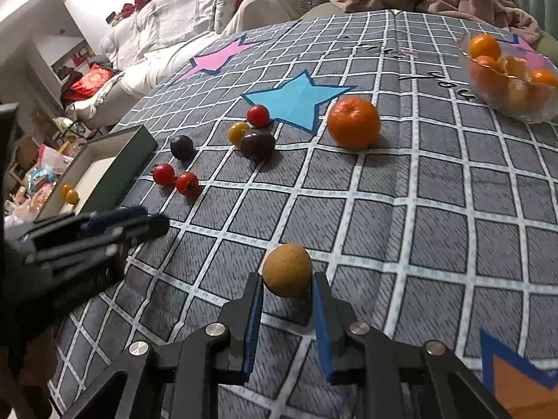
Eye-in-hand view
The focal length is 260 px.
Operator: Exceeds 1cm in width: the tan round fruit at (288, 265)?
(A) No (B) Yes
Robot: (B) Yes
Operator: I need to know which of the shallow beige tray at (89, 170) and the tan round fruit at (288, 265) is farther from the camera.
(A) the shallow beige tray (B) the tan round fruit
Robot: (A) the shallow beige tray
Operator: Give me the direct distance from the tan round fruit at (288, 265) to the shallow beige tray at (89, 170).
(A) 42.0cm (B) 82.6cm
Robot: (A) 42.0cm
